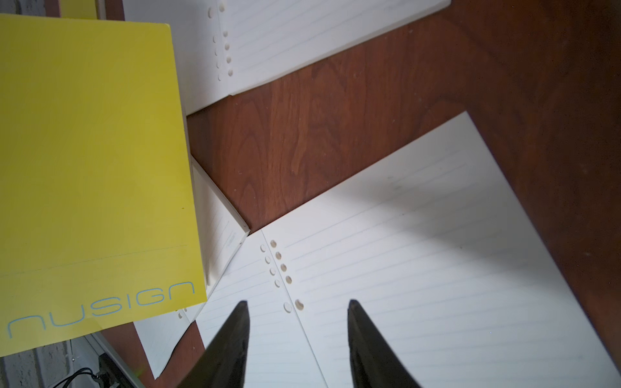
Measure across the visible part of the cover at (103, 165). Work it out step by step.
Actual size ≈ 22.1 cm
Opposite edges: (103, 21), (103, 328)
Size in the image = 328 - 21 = 307 px
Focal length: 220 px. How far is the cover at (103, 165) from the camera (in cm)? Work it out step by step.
Distance = focal length · actual size / size in the image = 220 · 22.1 / 307 = 15.8 cm
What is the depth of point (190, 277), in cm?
19.9
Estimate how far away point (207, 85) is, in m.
0.190
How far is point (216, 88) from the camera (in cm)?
18.4
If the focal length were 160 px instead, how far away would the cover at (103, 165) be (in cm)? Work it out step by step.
Distance = focal length · actual size / size in the image = 160 · 22.1 / 307 = 11.5 cm
